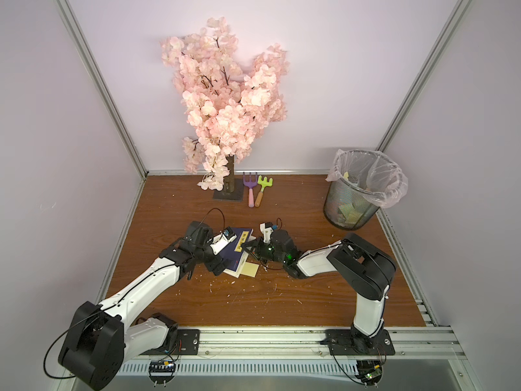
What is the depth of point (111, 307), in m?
0.443
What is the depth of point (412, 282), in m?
0.896
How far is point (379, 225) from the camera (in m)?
1.032
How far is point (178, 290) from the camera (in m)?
0.858
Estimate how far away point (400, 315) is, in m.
0.804
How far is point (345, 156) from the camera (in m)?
0.932
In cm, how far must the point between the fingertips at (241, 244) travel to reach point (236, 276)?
11.8
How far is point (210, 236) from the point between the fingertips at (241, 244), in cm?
16.9
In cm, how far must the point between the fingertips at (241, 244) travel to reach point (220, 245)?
17.7
